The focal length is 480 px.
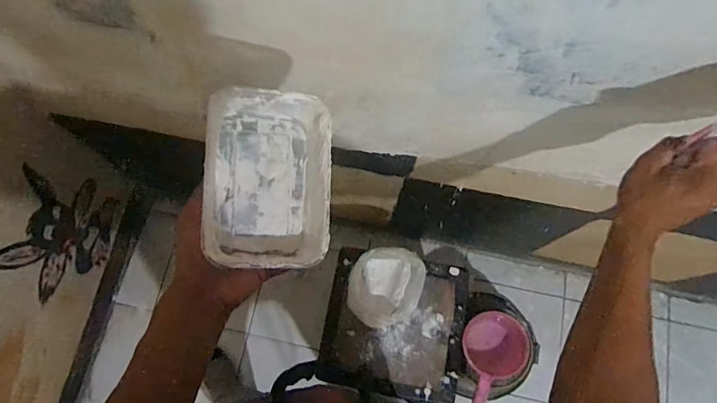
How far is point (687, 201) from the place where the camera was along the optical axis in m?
0.476

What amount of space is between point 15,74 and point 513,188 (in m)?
0.915

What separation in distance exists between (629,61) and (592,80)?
46mm

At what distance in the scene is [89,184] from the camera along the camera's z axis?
3.876 feet

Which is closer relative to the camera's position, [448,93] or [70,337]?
[448,93]

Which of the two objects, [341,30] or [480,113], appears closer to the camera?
[341,30]

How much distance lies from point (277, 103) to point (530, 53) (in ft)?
0.941

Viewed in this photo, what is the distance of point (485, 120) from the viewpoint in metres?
0.695

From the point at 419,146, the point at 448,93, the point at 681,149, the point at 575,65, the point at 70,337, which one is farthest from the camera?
the point at 70,337

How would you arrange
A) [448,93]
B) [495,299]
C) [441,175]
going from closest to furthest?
[448,93] → [441,175] → [495,299]

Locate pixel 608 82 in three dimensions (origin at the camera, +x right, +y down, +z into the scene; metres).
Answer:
(0.287, -0.136, 0.558)

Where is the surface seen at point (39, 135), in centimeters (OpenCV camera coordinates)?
(-66.0, -13.6, 95.8)

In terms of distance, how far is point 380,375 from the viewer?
0.985m

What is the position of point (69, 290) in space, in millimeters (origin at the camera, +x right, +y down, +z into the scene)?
(-724, 222, 1167)

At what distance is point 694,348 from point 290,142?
4.813 ft

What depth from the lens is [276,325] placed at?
1.394 meters

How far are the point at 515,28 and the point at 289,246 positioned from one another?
0.326m

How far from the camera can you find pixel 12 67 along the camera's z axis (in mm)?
800

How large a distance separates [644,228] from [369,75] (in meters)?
0.366

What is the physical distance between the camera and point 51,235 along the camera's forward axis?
106.4 cm

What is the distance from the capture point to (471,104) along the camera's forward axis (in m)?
0.662

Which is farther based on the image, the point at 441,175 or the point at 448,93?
the point at 441,175

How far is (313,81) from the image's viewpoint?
0.673 m
